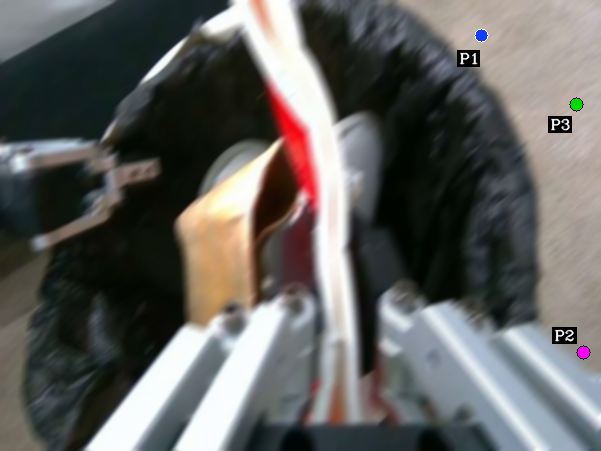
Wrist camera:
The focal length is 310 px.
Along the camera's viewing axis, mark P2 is 0.396 m out.
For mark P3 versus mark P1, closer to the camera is mark P3.
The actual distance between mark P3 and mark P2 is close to 0.373 m.
